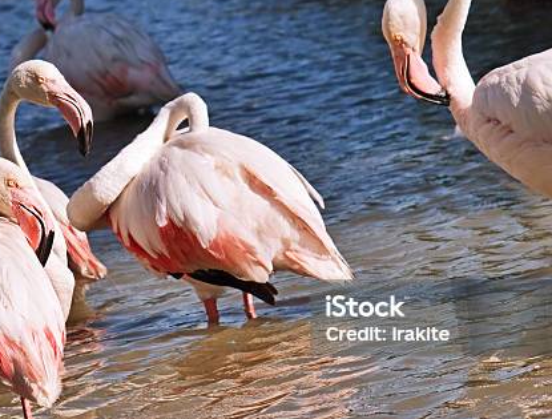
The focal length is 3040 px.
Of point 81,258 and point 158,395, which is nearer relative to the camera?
point 158,395

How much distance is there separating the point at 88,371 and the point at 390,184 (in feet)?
12.7

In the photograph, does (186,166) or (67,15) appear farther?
(67,15)

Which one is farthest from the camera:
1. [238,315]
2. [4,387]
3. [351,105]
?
[351,105]

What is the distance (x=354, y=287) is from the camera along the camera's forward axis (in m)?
12.4

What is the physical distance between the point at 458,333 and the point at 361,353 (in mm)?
359

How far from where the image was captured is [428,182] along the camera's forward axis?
14878 mm

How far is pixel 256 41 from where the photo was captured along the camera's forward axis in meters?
22.5

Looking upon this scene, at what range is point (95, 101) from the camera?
780 inches

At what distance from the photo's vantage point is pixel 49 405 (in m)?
9.78

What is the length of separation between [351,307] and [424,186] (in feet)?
9.37

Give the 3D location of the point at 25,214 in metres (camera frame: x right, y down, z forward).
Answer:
(-0.88, 0.02, 10.69)

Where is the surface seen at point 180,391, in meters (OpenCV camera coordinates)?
(-0.34, 0.65, 10.80)

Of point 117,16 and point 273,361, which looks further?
point 117,16

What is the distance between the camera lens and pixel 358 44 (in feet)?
69.4

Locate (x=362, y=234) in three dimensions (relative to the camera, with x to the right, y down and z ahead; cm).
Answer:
(39, 11, 1375)

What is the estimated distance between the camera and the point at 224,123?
1884 cm

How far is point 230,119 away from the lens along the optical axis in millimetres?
18937

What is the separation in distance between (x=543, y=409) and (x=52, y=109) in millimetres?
12069

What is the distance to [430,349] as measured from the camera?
10773mm

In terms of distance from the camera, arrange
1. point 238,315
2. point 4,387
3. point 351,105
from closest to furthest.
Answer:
point 4,387 < point 238,315 < point 351,105

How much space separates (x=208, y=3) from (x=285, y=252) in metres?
14.2

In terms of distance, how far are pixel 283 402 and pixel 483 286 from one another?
1860mm
